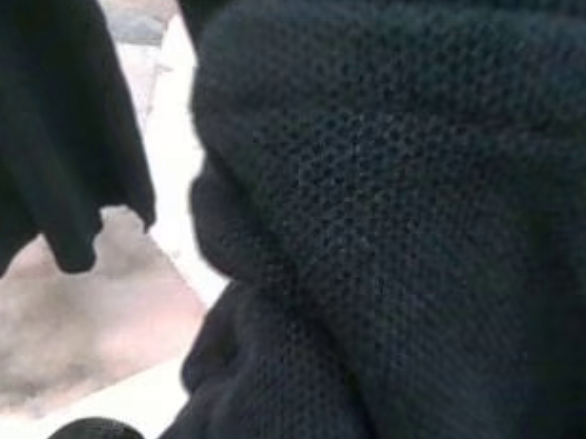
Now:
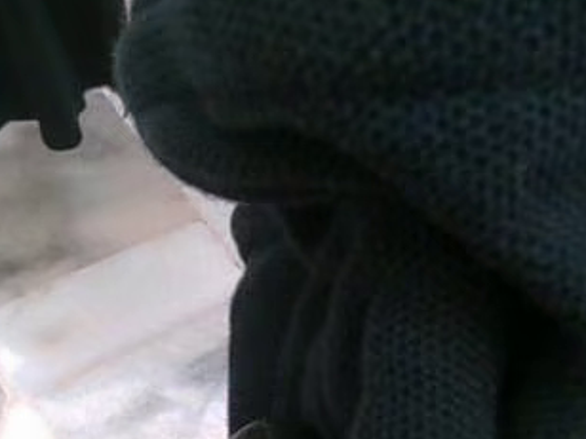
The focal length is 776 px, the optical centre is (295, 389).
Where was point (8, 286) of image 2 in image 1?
[28, 407]
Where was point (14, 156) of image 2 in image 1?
[40, 275]
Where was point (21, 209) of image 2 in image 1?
[44, 328]
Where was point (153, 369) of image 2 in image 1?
out of view
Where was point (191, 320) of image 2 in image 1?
out of view
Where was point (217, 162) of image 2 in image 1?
on the gripper
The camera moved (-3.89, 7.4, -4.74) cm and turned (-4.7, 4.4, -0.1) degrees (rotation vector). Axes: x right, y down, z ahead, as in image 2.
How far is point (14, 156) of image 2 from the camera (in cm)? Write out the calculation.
Same point in image 1: (40, 275)
Lens distortion: small
Corrected for the turn = (40, 275) rotated by (4.7, -4.4, 0.1) degrees = (-32, 204)
Parallax in y = 204 - 156 = 48 px
Pixels from centre = 204 - 389 = -185 px
Depth = (focal length · move down - pixels from centre · move ahead) / parallax = (776 · 7.4 - (-185) · (-4.74)) / 48 = (5742.4 - 876.9) / 48 = 4865.5 / 48 = 101.4 cm
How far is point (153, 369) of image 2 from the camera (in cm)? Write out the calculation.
Same point in image 1: out of view, so can't triangulate
Estimated depth ≈ 92.2 cm
